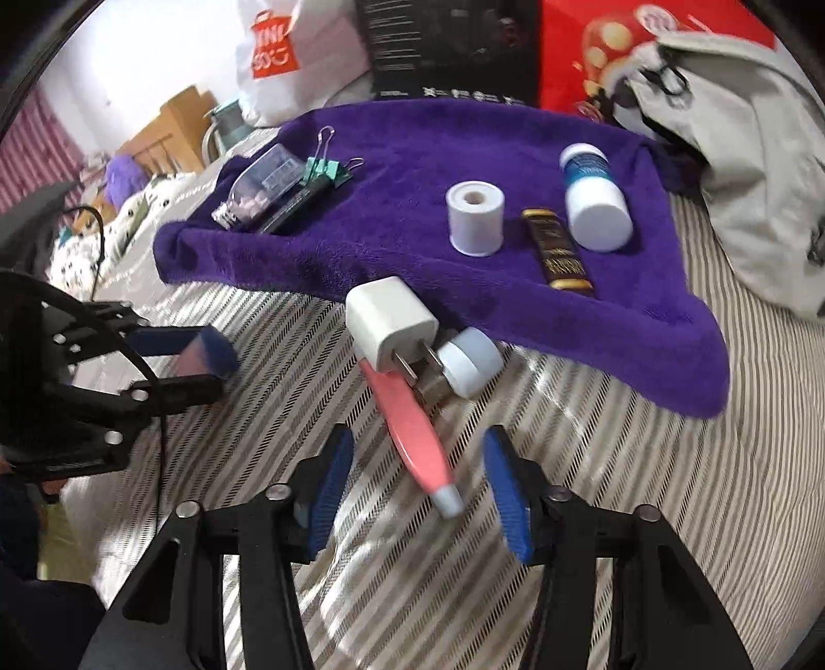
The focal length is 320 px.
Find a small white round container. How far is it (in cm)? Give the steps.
Pixel: (472, 361)
Endpoints: (452, 338), (486, 384)
Span in the image = √((486 - 452)² + (384 - 338)²) = 57 px
Real span ≈ 2.3 cm
Depth = focal length × real span / span in the image = 320 × 2.3 / 57 = 12.9 cm
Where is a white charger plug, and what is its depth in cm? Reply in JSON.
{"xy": [390, 324], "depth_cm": 11.5}
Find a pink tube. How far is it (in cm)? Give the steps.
Pixel: (413, 433)
Endpoints: (394, 444), (432, 426)
Span in the image = √((432 - 394)² + (444 - 426)²) = 42 px
Real span ≈ 1.6 cm
Depth = focal length × real span / span in the image = 320 × 1.6 / 42 = 12.2 cm
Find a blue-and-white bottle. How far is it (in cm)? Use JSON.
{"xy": [592, 200], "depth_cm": 13.2}
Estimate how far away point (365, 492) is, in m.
0.120
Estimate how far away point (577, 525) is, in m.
0.061
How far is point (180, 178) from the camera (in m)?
0.769
